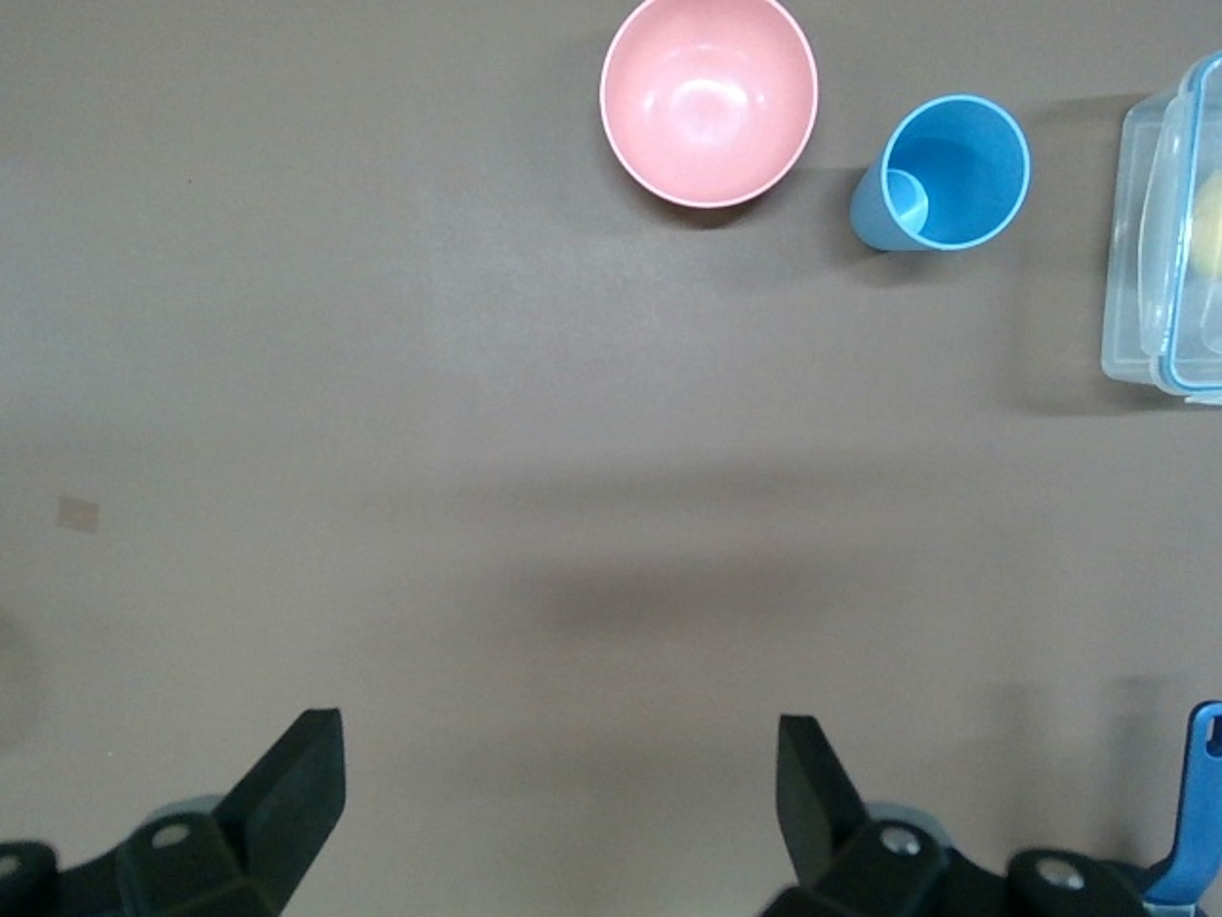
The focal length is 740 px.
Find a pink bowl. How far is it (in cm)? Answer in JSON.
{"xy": [711, 81], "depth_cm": 49.2}
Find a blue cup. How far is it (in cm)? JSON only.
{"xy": [948, 180], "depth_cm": 48.3}
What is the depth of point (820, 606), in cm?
55.6
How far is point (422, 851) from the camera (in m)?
0.586
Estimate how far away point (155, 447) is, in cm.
54.6
